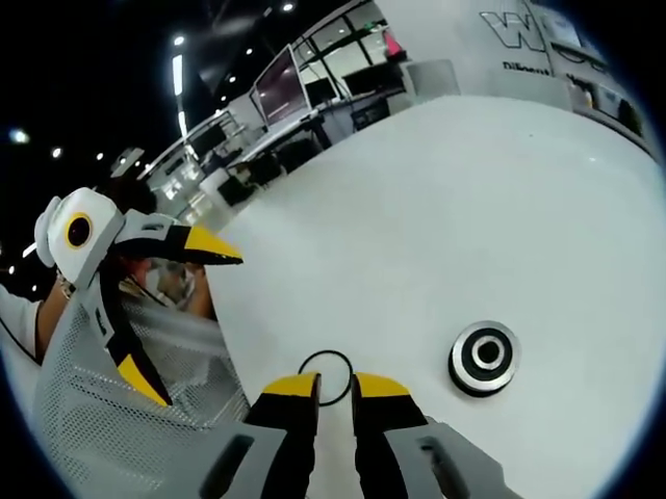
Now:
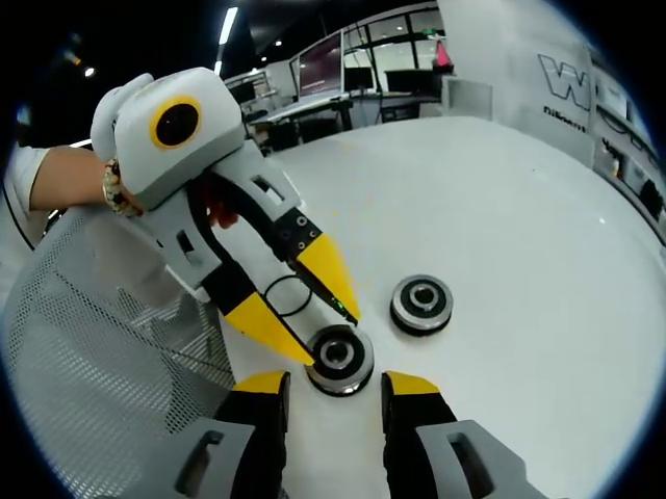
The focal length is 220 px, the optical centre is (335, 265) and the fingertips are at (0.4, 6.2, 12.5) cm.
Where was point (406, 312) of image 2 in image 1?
[470, 376]
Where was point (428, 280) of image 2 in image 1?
[488, 328]
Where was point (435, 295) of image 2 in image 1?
[500, 349]
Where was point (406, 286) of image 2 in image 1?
[465, 343]
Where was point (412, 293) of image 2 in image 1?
[475, 352]
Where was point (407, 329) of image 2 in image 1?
[474, 393]
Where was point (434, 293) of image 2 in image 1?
[499, 346]
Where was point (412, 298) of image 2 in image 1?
[476, 359]
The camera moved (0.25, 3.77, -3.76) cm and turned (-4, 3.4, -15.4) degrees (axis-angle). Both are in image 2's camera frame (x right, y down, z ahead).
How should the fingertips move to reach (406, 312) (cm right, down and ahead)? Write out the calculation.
In image 1: (470, 376)
Lens distortion: too large to triangulate
Estimated depth ≈ 13.1 cm
Right of the camera ≈ 4.4 cm
Down from the camera ≈ 3.0 cm
Offset = (right, down, depth) - fingertips = (4.4, 3.0, 13.1) - (0.4, 6.2, 12.5) = (4.0, -3.2, 0.6) cm
Between the fingers? no
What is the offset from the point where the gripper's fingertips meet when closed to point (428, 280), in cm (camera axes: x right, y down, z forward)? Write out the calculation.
In image 1: (488, 328)
Lens distortion: too large to triangulate
Estimated depth ≈ 14.4 cm
Right of the camera ≈ 6.5 cm
Down from the camera ≈ 1.0 cm
Offset = (right, down, depth) - fingertips = (6.5, 1.0, 14.4) - (0.4, 6.2, 12.5) = (6.1, -5.2, 1.9) cm
Between the fingers? no
